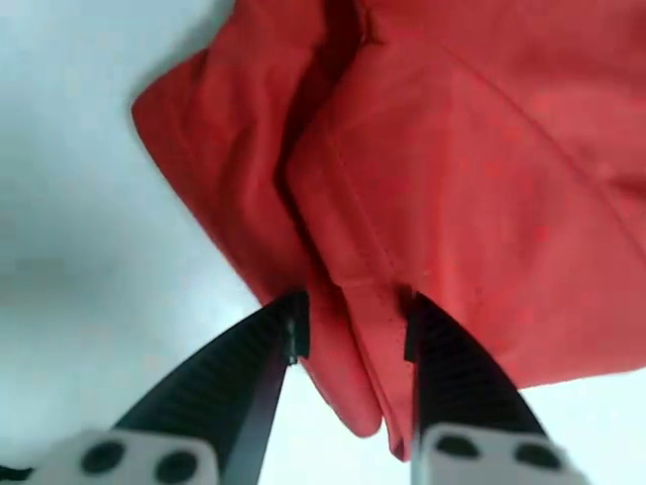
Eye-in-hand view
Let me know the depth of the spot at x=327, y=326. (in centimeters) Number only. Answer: 14.3
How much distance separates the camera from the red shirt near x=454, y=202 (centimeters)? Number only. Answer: 13.6
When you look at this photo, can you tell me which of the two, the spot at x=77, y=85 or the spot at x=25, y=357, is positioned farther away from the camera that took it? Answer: spot at x=25, y=357
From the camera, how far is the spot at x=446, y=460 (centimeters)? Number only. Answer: 7.1
